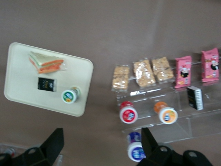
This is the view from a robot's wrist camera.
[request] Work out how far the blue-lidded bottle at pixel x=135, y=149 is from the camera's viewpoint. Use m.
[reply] approx. 0.381m
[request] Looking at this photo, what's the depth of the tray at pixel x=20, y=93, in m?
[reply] approx. 0.612m
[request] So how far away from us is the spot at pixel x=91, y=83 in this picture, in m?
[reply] approx. 0.595m
